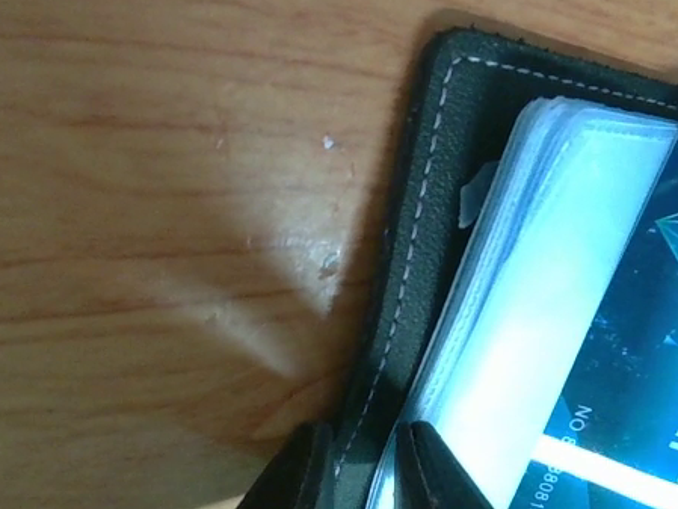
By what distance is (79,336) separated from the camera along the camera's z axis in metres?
0.07

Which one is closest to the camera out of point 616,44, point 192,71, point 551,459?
point 192,71

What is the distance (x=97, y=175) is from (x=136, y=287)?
0.57 inches

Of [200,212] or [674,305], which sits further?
[674,305]

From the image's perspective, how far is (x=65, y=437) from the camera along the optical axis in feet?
0.25

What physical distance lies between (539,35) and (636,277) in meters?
0.04

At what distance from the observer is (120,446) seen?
80 mm

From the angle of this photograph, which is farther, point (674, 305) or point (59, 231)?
point (674, 305)

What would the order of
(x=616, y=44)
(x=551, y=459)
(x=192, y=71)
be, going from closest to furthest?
(x=192, y=71), (x=616, y=44), (x=551, y=459)

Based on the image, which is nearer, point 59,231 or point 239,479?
point 59,231

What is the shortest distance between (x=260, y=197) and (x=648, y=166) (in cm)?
6.0

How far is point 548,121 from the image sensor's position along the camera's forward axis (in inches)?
3.00

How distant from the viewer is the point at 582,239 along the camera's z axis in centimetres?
8.9

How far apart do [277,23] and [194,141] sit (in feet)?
0.05

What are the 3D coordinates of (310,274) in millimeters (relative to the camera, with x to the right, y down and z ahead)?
(-4, 3, 81)

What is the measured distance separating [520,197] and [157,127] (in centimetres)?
4.8

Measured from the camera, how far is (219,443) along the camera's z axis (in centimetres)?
8.8

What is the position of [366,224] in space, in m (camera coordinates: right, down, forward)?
(0.004, -0.004, 0.082)

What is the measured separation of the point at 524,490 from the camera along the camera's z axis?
0.11 metres

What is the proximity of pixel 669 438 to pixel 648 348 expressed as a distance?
1.9cm

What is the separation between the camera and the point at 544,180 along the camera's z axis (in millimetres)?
79

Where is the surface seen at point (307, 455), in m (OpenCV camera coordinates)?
(-0.004, 0.027, 0.080)

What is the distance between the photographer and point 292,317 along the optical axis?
0.273 ft
